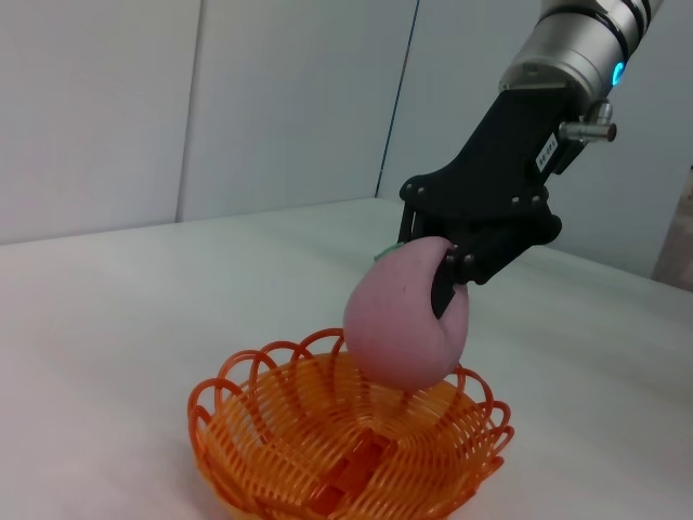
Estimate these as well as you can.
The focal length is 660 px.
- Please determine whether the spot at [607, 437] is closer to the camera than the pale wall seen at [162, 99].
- Yes.
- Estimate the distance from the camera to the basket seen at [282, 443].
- 29.1 cm.
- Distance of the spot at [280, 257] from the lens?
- 57.4 cm.
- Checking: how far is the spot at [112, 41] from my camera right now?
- 49.5 cm.
